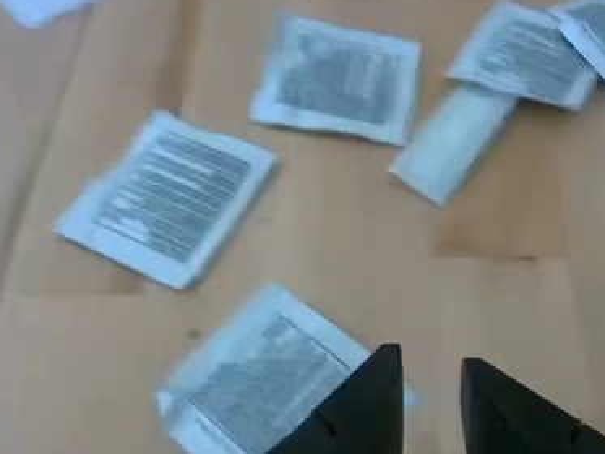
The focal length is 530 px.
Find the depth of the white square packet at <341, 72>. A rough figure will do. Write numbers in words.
One hundred ninety-three millimetres.
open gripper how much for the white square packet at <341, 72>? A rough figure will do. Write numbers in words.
Fifty-seven millimetres.
